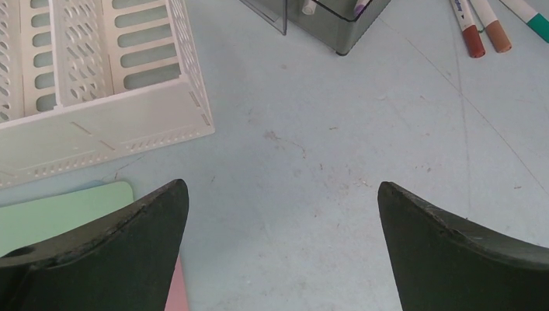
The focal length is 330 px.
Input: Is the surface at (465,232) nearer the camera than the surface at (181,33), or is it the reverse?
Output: the surface at (465,232)
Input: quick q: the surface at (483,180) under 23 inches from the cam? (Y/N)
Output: Y
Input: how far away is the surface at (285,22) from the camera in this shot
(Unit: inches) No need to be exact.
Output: about 12 inches
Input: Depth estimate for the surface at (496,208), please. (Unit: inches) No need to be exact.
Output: about 11 inches
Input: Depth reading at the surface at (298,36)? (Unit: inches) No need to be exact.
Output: about 13 inches
